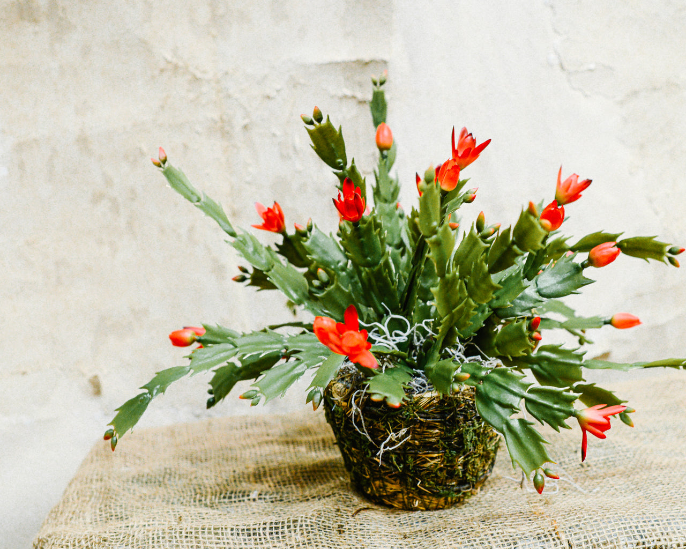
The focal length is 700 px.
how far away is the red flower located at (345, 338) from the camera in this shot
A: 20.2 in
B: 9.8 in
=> A: 20.2 in
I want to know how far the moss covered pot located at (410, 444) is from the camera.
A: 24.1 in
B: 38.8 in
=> A: 24.1 in
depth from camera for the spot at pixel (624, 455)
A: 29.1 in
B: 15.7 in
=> A: 29.1 in
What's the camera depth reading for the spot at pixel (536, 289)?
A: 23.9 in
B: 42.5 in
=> A: 23.9 in
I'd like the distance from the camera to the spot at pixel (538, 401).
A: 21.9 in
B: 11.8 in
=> A: 21.9 in
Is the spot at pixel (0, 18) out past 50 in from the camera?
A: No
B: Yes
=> A: No
